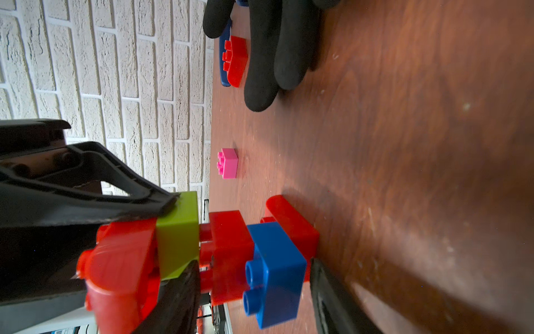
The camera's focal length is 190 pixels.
To center on the lime green brick located at column 177, row 226, the arm must translate left.
To line the gripper up with the lime green brick located at column 177, row 226 in its own frame, it must move 2.0 cm up.
The blue studded plastic brick located at column 275, row 272 sits 2.0 cm from the gripper's fingertips.
In the pointing direction, the distance still to close between the jaws and the lime green brick located at column 177, row 226 is 0.8 cm.
The off-center distance of the lego located at column 227, row 164 from the gripper centerline is 4.3 cm left.
Along where the gripper points, the separation between its tips and the lego located at column 227, row 164 is 16.4 cm.
